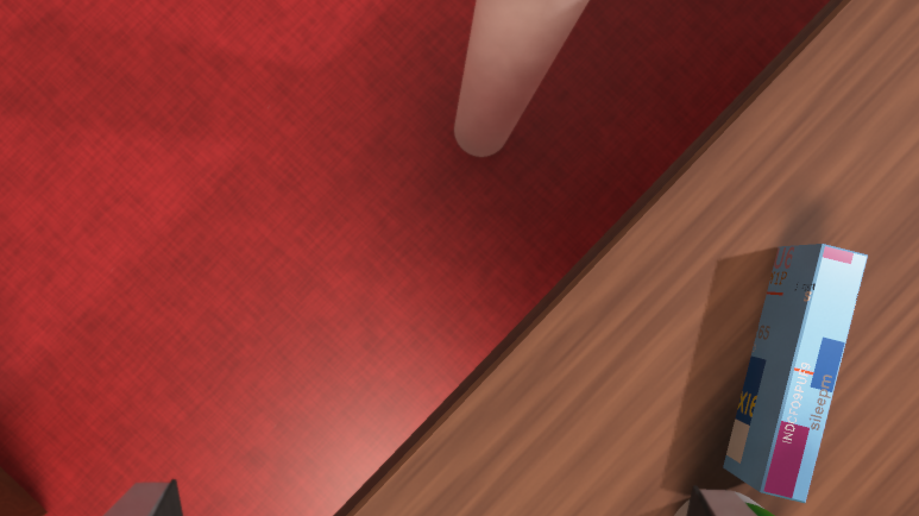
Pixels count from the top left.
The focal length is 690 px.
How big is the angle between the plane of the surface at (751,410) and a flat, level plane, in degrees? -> 90
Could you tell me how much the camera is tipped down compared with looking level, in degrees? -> 87
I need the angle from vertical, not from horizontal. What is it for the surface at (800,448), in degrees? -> 90
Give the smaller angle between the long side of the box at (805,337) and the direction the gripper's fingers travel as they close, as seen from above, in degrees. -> 77
